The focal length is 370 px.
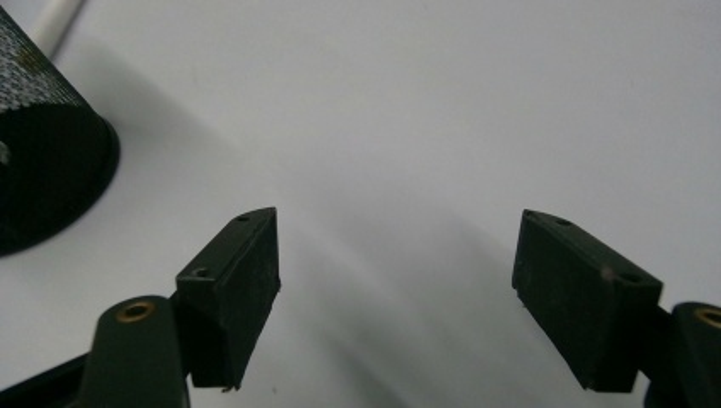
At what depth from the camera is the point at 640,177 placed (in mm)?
158

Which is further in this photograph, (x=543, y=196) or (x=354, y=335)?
(x=543, y=196)

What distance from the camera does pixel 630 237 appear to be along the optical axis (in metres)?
0.144

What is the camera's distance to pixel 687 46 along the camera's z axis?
0.661 ft

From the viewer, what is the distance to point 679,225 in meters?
0.146

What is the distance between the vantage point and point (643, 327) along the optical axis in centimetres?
6.4

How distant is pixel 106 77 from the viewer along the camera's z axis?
0.201 m

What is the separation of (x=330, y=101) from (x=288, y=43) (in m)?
0.054

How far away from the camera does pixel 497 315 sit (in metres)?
0.130

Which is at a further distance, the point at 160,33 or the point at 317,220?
the point at 160,33

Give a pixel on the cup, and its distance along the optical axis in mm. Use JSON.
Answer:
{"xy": [43, 160], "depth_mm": 141}

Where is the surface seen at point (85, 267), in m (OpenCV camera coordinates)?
(-0.107, 0.025, 0.143)

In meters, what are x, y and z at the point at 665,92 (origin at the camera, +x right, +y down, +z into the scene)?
(0.153, -0.056, 0.184)

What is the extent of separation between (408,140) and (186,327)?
0.131 meters

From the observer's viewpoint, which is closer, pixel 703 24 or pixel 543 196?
pixel 543 196

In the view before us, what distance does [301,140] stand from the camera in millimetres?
174

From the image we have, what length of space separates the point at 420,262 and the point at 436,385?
0.042 metres

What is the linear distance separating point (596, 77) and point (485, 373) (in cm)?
16.2
